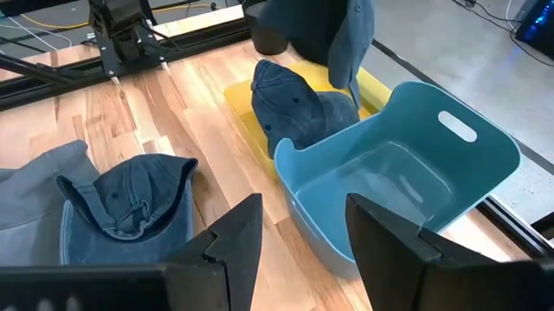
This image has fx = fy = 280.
Direction to move the gripper sideways, toward the teal bin seen at (424,158): right.
With respect to the fingertips, the grey hat seen at (31,198) shows up on the left side of the frame.
Vertical direction of the yellow bin seen at (374,91) from the grey hat seen at (31,198) in the frame: up
Compared with the grey hat seen at (31,198), the yellow bin seen at (374,91) sits to the right in the photo.
The way the teal bin seen at (424,158) must go, vertically in the frame, to land at the yellow bin seen at (374,91) is up.
